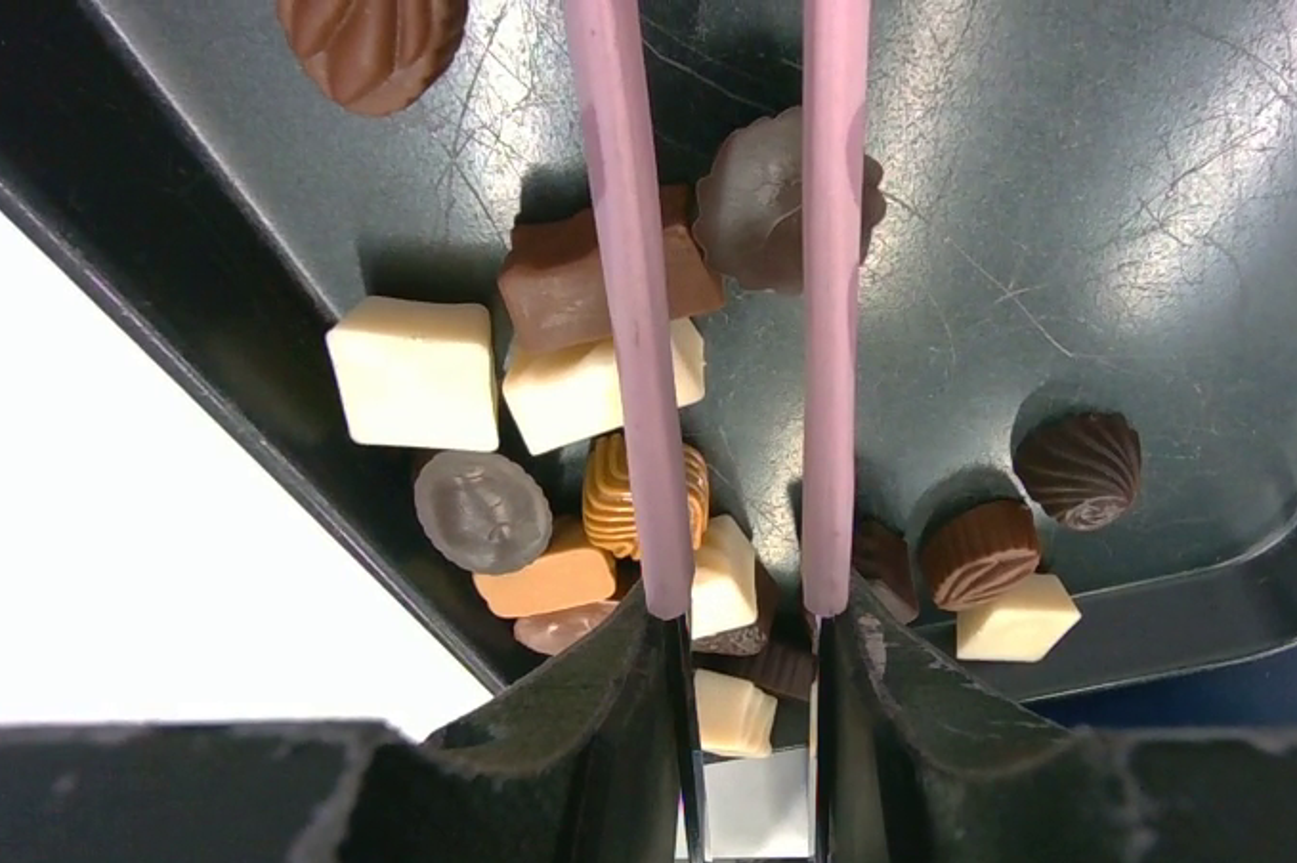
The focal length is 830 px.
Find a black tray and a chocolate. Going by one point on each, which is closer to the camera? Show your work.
Black tray: at (1219, 233), depth ≈ 16.0 cm
Chocolate: at (1080, 457), depth ≈ 19.1 cm
Comparison: 16.0 < 19.1
Closer to the camera: black tray
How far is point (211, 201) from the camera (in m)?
0.133
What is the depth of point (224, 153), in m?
0.132
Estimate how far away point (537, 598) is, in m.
0.197
